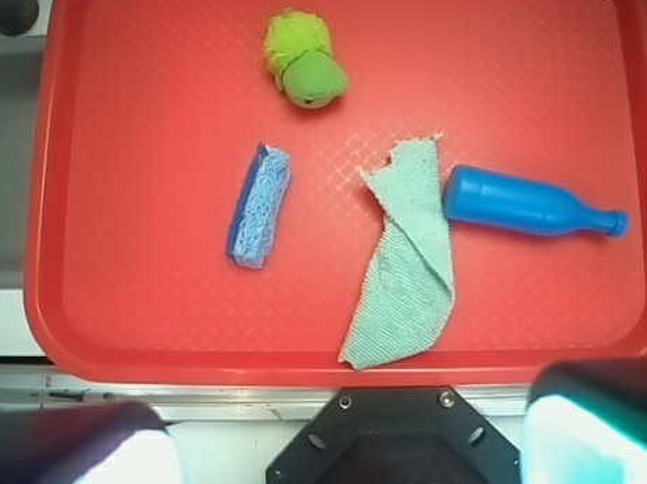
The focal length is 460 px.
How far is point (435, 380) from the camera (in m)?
0.283
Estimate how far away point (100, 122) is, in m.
0.314
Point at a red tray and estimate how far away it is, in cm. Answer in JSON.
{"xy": [549, 31], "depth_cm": 32.3}
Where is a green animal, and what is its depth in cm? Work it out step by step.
Pixel: (304, 58)
Endpoints: (269, 71), (330, 47)
Size in the image = sqrt((330 - 269)^2 + (71 - 47)^2) = 66 px
Physical size ≈ 4.4 cm
Depth = focal length * physical size / size in the image = 460 * 4.4 / 66 = 30.7 cm
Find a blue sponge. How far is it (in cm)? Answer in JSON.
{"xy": [260, 205], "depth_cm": 29.1}
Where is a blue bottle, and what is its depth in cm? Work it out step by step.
Pixel: (525, 205)
Endpoints: (531, 235), (540, 182)
Size in the image = sqrt((540 - 531)^2 + (235 - 182)^2) = 54 px
Physical size ≈ 3.4 cm
Depth = focal length * physical size / size in the image = 460 * 3.4 / 54 = 29.0 cm
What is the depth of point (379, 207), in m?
0.308
